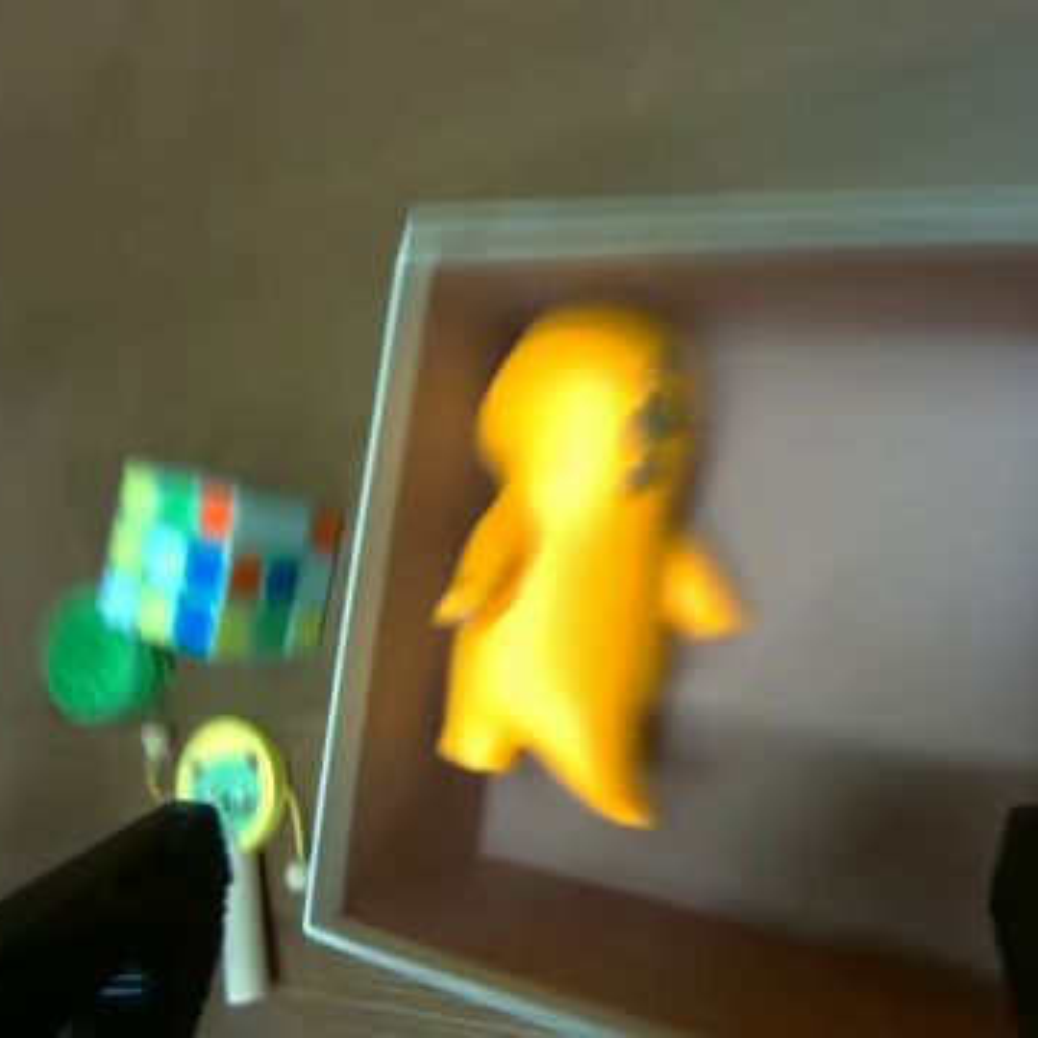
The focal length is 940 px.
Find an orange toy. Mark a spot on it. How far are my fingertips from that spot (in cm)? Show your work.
Where the fingertips would meet: at (592, 859), depth ≈ 9.5 cm
Orange toy: at (586, 575), depth ≈ 26.2 cm
Forward = object depth - fingertip depth = 26.2 - 9.5 = 16.7 cm
Right of the fingertips ≈ -0.2 cm
Down from the fingertips ≈ -1.8 cm
Distance = √(forward² + right² + down²) = √(16.7² + (-0.2)² + (-1.8)²) = 16.8 cm
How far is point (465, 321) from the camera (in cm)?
27.0
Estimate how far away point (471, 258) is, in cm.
25.4
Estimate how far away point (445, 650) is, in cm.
27.9
